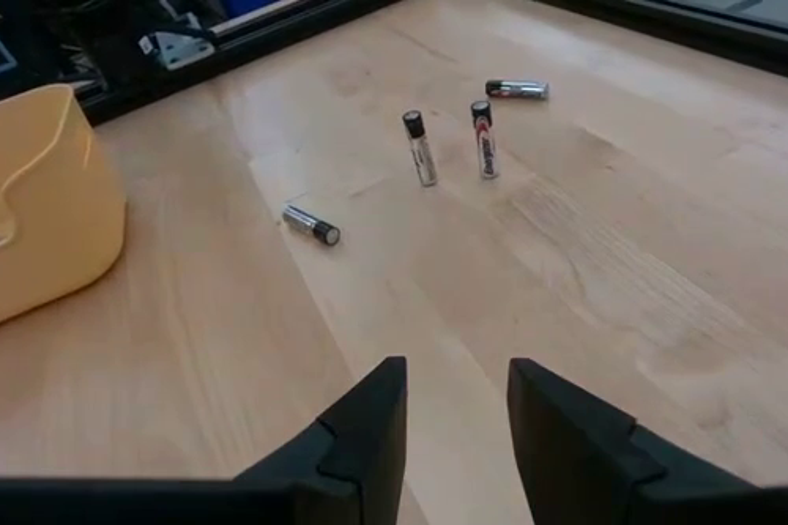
Q1. Which side of the yellow tray at [16, 199] would you tap to send it toward the middle of the picture, left or right?
(A) left
(B) right
A1. (A) left

Q2. Of the right or left border of the picture, which does the yellow tray at [16, 199] sit nearer to?
(A) right
(B) left
A2. (B) left

